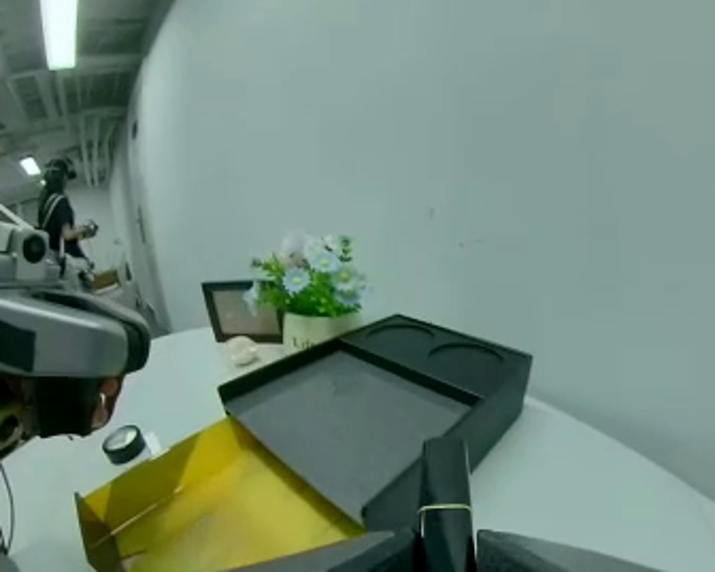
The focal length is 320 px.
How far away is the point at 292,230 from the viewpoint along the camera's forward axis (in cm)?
77.3

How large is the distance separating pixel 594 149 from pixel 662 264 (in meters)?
0.142

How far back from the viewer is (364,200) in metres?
0.571

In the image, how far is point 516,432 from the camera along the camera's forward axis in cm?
29.5

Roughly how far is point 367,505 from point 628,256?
1.119ft

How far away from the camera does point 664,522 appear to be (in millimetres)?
141

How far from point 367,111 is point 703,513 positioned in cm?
69.6

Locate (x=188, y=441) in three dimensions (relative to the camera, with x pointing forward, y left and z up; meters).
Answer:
(0.268, 0.161, -0.130)

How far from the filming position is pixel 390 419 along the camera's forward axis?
0.250 meters

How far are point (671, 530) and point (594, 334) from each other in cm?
22.7

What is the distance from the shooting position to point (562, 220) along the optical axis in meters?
0.321

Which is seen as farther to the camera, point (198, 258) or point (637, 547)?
point (198, 258)

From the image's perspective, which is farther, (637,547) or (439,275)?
(439,275)

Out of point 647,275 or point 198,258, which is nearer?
point 647,275

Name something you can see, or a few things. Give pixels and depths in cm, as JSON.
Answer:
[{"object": "yellow box", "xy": [205, 488], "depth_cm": 25.9}, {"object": "slim black makeup tube", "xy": [443, 517], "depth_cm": 9.7}]

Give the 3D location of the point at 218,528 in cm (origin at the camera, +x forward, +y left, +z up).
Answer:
(21.5, 12.6, -18.4)

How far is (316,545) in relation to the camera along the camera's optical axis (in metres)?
0.192

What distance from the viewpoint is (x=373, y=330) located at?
403mm
